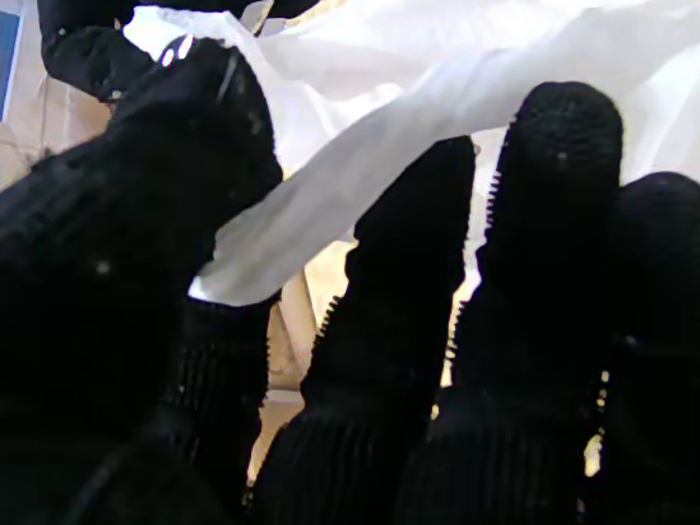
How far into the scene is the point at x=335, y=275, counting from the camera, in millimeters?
Estimated at 676 mm.
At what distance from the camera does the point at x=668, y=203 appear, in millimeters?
110 mm or so.
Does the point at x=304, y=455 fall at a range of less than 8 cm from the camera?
no
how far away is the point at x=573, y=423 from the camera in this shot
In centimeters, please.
The camera is 11 cm from the point at x=573, y=423.
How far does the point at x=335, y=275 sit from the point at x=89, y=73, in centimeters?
Best guess: 48 cm.
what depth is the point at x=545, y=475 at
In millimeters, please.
It's about 104 mm away.
